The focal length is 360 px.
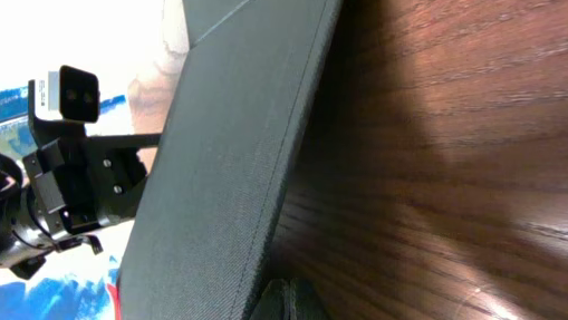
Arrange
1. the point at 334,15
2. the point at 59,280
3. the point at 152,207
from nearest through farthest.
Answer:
the point at 334,15 → the point at 152,207 → the point at 59,280

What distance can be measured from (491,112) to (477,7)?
0.82 inches

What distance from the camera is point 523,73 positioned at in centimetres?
6.6

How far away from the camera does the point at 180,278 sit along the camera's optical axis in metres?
0.13

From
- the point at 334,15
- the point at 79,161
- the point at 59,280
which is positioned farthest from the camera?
the point at 59,280

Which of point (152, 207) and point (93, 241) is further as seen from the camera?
point (93, 241)

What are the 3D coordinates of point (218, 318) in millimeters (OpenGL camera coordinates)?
(-17, -41, -92)

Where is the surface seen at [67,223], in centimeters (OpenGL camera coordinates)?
(-14.8, -4.4, -24.5)

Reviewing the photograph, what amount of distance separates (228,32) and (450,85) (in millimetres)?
126

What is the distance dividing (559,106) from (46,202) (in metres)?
0.28

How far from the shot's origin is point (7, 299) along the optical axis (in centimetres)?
104.6

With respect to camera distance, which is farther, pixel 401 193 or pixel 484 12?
pixel 401 193

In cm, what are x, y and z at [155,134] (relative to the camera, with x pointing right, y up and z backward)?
(-9.6, 1.9, -27.2)

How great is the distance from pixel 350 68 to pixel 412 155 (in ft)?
0.11

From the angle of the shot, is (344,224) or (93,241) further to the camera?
(93,241)

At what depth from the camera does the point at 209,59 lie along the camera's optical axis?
200 millimetres

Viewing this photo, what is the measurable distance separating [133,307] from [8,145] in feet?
3.56

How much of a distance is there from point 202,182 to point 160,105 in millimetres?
341

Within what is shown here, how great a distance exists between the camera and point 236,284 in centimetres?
9.0

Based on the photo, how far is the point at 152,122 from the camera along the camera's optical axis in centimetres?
54.5

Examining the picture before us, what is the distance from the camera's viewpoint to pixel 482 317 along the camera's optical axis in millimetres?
82

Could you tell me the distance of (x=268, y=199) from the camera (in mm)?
89

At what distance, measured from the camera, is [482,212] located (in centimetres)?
7.8
